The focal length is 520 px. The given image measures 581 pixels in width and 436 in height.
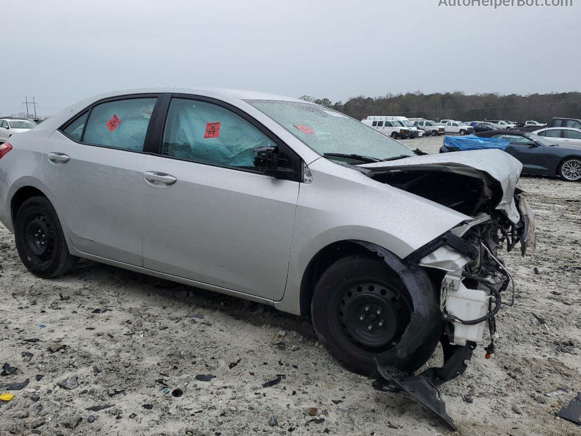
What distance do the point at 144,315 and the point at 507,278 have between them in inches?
103

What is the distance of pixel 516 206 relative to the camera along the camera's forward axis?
3.87 m

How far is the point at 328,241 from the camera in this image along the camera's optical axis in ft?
10.2

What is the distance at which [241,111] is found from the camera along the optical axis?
11.7 ft

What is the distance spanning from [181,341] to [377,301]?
142 cm

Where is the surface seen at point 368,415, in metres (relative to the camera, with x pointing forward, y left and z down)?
(2.81, -0.42, 1.06)

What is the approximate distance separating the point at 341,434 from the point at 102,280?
290cm

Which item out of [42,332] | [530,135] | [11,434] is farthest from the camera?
[530,135]

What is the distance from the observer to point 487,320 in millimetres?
2914

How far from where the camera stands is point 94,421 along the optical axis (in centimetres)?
262

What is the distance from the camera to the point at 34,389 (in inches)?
113

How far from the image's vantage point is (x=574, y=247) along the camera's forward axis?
264 inches

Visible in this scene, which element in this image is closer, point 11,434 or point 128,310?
point 11,434

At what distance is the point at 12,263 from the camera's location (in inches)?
199

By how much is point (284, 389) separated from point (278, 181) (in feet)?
4.16

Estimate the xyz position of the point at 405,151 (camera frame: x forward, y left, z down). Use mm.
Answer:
(4228, -937, -541)

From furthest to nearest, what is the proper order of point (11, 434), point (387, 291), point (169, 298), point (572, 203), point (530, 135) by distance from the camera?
1. point (530, 135)
2. point (572, 203)
3. point (169, 298)
4. point (387, 291)
5. point (11, 434)

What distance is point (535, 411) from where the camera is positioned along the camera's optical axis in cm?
295

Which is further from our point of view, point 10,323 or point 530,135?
point 530,135

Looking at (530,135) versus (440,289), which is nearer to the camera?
(440,289)

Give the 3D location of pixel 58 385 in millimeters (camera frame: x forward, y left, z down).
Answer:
(2924, 1327, 959)

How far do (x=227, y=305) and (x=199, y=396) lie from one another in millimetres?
1333

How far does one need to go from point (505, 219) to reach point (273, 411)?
203 cm
